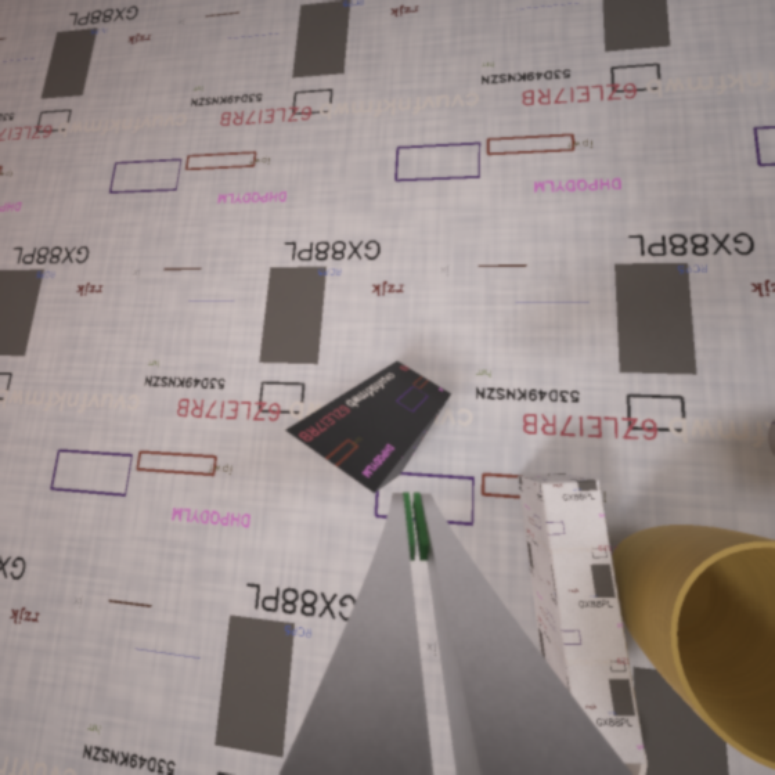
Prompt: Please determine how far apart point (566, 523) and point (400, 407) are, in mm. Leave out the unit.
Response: 105

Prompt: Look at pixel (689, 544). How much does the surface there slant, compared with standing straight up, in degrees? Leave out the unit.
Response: 1

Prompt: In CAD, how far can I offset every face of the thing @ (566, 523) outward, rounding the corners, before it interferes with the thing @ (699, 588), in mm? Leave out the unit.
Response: 5

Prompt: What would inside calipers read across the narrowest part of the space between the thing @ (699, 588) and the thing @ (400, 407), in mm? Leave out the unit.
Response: 124

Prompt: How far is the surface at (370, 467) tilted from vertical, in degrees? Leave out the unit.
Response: 32

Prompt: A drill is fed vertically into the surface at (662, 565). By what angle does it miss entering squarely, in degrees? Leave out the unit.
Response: 88

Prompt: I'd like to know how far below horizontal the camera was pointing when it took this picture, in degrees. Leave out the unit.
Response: 78

